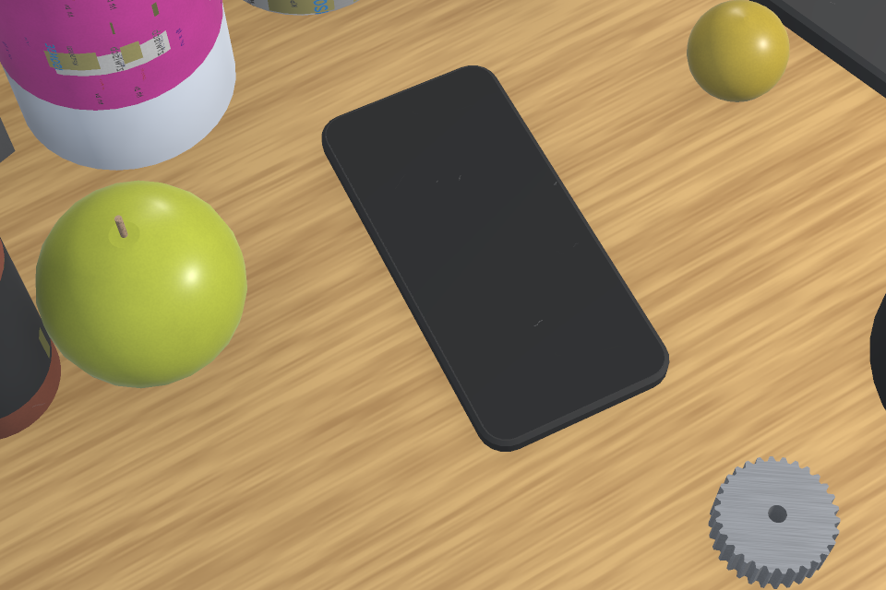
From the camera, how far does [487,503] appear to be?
21.04 inches

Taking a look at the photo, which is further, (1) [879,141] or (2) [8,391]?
(1) [879,141]

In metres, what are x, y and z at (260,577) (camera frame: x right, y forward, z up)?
(-0.062, 0.522, -0.096)

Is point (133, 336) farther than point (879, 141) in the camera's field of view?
No

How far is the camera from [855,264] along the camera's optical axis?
58.0cm

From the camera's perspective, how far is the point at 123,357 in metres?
0.51

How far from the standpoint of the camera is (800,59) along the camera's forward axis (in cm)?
62.7

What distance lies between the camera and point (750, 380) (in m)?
0.56

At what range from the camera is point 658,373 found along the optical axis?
0.55 m

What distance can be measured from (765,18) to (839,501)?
0.613 feet

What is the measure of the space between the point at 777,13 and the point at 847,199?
0.09m

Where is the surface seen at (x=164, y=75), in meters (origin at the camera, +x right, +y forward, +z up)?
(-0.102, 0.564, 0.081)

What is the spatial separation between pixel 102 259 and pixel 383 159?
5.18 inches

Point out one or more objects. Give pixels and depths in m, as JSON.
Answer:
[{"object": "phone", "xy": [494, 258], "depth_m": 0.573}]

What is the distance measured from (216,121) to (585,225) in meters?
0.15

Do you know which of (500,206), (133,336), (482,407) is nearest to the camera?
(133,336)

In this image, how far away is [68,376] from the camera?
0.56m

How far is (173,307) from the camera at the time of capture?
509 mm
